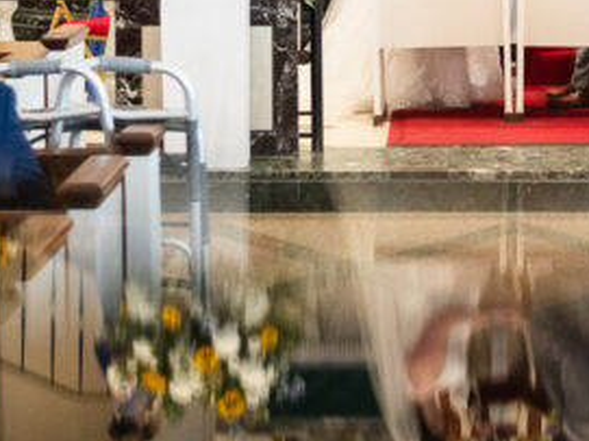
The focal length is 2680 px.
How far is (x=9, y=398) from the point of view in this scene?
11.9 ft

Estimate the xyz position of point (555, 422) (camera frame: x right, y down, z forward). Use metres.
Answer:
(0.35, 0.27, 3.61)

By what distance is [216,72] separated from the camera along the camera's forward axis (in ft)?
31.3

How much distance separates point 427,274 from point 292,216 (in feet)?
4.91

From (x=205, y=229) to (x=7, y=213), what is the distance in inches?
91.1

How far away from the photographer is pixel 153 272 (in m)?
5.49

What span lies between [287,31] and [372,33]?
141 centimetres

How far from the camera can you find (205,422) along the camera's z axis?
357 cm

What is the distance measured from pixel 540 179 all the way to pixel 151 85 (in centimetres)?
165

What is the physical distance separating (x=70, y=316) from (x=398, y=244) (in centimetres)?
383

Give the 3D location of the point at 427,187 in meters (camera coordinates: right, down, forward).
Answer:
(0.45, -0.11, 9.03)

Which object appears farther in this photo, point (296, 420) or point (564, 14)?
point (564, 14)

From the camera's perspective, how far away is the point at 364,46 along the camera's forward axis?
11.2 meters

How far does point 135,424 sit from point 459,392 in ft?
1.83

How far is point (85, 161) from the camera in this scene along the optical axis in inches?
212

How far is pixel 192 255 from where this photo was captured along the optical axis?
6.85 m

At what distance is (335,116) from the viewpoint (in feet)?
35.8

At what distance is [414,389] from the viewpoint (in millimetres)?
3933

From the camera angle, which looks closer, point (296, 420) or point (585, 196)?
point (296, 420)

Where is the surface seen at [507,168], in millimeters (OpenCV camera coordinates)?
(728, -178, 9167)
